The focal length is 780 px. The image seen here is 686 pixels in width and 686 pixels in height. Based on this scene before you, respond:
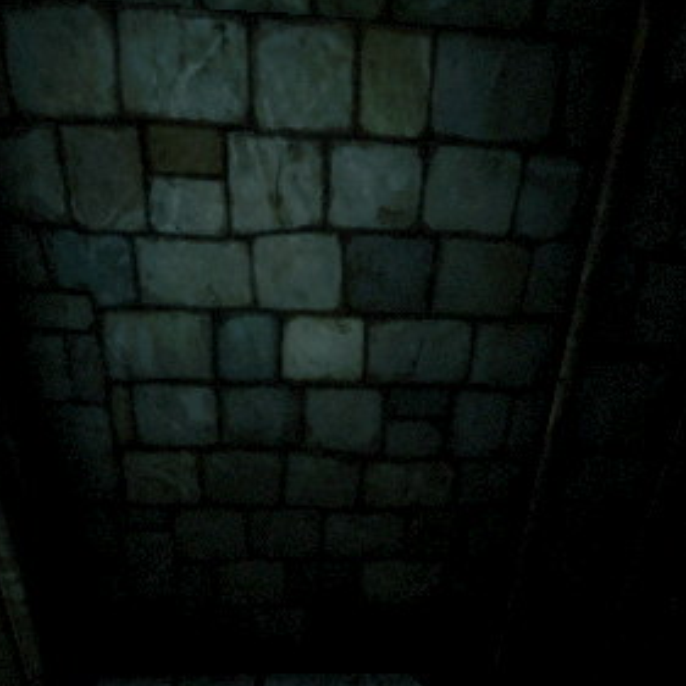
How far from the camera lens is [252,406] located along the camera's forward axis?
3.32m

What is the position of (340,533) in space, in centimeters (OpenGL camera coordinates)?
(-1, -92, -365)

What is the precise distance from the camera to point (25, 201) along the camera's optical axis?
2.91 m

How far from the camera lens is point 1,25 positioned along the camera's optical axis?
269 centimetres

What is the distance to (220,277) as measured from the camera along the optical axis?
3.06m

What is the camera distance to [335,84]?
9.09 ft

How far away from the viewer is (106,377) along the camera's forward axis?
3237 mm

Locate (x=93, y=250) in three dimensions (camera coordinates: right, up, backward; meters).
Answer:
(-0.90, 0.32, -3.00)

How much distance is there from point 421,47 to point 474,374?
126cm

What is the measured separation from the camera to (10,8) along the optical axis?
2675 millimetres

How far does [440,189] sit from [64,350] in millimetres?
1585

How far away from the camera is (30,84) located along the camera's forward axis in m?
2.75

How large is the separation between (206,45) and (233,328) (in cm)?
100

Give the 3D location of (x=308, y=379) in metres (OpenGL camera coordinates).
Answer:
(-0.14, -0.17, -3.27)

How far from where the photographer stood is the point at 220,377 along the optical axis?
10.6ft

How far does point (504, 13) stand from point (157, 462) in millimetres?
2204
